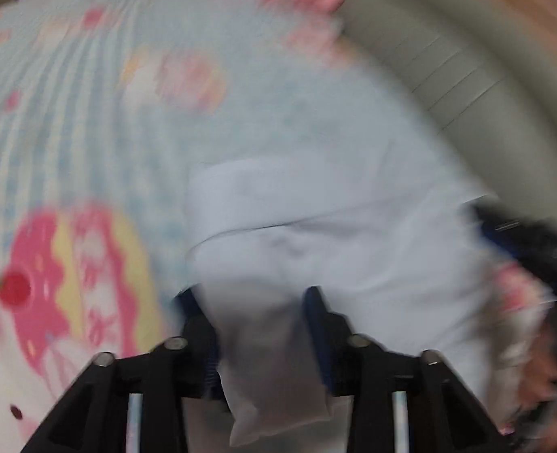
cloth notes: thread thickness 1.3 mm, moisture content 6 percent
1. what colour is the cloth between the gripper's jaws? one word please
white
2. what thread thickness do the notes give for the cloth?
the notes give a thread thickness of 1.3 mm.
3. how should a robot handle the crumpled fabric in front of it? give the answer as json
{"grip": "pinch a fold firmly between the jaws", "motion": "lift slowly and smoothly", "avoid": "catching the sheet underneath"}
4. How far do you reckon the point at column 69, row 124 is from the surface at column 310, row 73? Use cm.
36
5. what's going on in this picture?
black gripper jaws are up against a bunched piece of white cloth lying on a patterned sheet, with another dark gripper blurred at the right edge.
